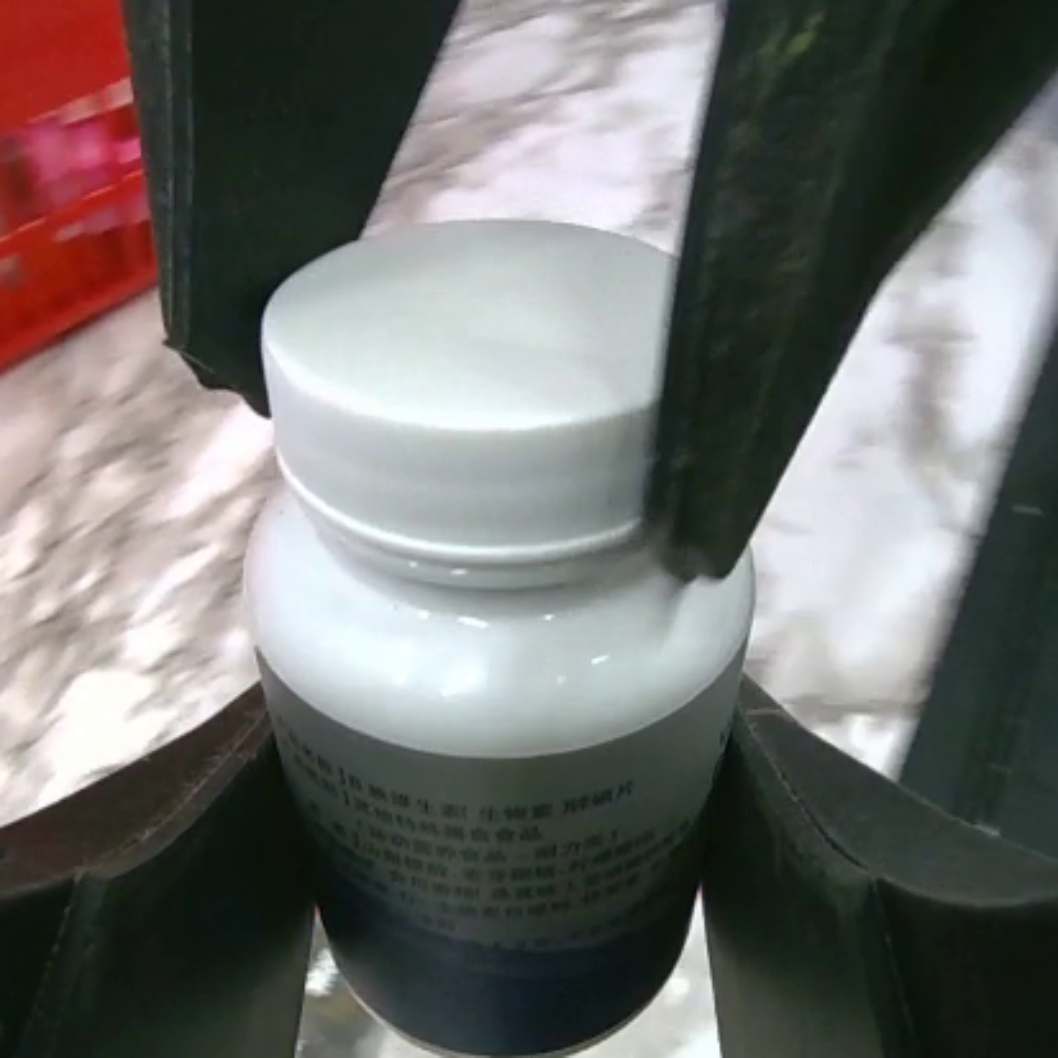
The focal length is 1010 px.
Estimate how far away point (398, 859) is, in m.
0.09
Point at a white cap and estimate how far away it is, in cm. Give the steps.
Position in the image: (462, 370)
Opposite edges: (270, 391), (657, 391)
Apparent size = 657 - 270 = 387 px
True size: about 2.8 cm
Distance from the camera = focal length * true size / apparent size = 1010 * 2.8 / 387 = 7.3 cm
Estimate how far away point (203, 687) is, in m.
0.36
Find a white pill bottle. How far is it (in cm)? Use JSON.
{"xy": [503, 692], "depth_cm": 7.9}
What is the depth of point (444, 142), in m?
0.54
